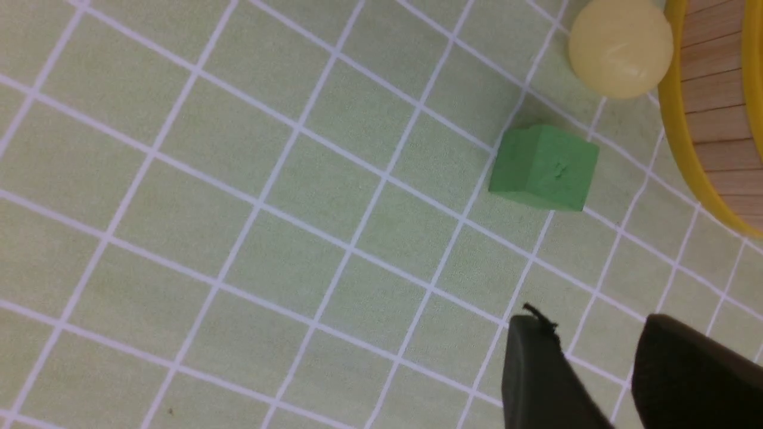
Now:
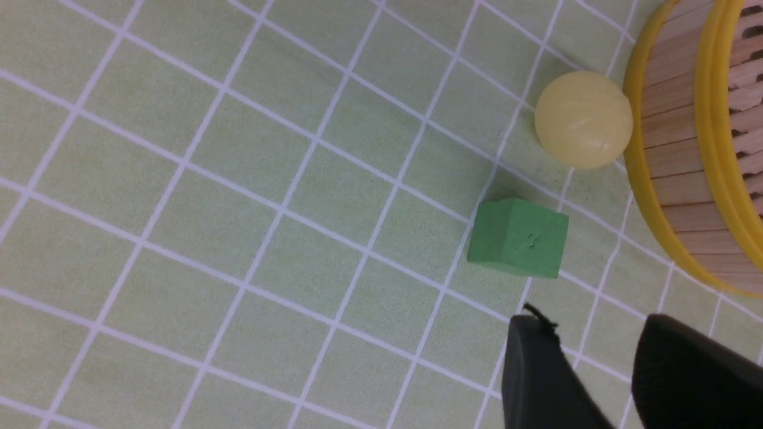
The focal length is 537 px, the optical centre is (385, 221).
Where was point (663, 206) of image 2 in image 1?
[695, 143]
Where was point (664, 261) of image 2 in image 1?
[691, 201]
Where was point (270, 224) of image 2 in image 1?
[286, 141]
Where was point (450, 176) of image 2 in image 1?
[476, 101]
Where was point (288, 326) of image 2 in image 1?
[302, 247]
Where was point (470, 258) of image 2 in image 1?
[491, 189]
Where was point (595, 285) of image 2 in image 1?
[618, 222]
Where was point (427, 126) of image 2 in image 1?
[453, 45]
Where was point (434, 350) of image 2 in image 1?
[450, 279]
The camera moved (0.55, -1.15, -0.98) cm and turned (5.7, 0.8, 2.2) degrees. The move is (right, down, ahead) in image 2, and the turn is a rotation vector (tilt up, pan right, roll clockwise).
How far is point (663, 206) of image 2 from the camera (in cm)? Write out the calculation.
Match in image 1: (695, 143)
Lens distortion: small
Without the rotation = (695, 143) rotated by (-5.7, -0.8, -2.2) degrees = (680, 186)
Disparity in y = 186 - 206 = -20 px
Pixels from centre = 186 - 221 = -35 px
Depth = (focal length × move down - pixels from centre × move ahead) / disparity = (537 × (-1.15) - (-35) × (-0.98)) / (-20) = (-617.55 - 34.3) / (-20) = -651.85 / (-20) = 32.6 cm
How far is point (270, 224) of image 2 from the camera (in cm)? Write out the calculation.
Match in image 1: (286, 141)
Lens distortion: small
Without the rotation = (286, 141) rotated by (-5.7, -0.8, -2.2) degrees = (277, 199)
Disparity in y = 199 - 224 = -25 px
Pixels from centre = 199 - 221 = -22 px
Depth = (focal length × move down - pixels from centre × move ahead) / disparity = (537 × (-1.15) - (-22) × (-0.98)) / (-25) = (-617.55 - 21.56) / (-25) = -639.11 / (-25) = 25.6 cm
